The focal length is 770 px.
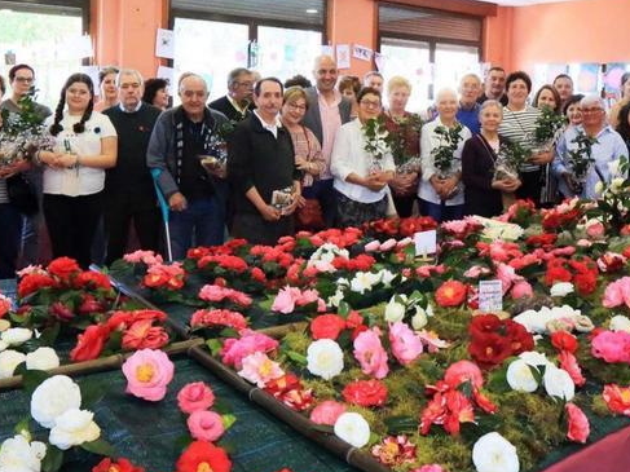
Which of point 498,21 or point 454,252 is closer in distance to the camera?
point 454,252

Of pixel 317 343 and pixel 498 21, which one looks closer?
pixel 317 343

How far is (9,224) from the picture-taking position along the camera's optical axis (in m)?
3.71

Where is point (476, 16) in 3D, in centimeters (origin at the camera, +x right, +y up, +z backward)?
(200, 271, -961)

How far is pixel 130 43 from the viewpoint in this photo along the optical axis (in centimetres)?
676

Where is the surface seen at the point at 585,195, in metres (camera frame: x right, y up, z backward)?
(1.46, 0.22, -4.19)

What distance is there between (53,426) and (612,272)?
1.67 metres

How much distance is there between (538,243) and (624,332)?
1066mm

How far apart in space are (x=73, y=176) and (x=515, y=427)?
2.80 metres

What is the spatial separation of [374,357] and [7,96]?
12.8 feet

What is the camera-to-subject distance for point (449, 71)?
9606 mm

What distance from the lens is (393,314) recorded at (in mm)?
1787

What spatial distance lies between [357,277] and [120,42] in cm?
526

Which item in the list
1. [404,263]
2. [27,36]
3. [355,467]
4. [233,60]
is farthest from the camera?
[233,60]

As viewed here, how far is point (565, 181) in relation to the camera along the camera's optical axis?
4.28m

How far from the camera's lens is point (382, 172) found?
385 centimetres

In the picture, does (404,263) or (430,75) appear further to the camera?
(430,75)

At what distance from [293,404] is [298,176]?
7.90 feet

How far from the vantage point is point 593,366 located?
64.9 inches

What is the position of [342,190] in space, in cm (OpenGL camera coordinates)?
(14, 23, -394)

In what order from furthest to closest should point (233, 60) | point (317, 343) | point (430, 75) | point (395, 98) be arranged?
point (430, 75) > point (233, 60) > point (395, 98) > point (317, 343)

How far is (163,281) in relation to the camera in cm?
219

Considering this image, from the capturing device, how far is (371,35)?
8.57 meters
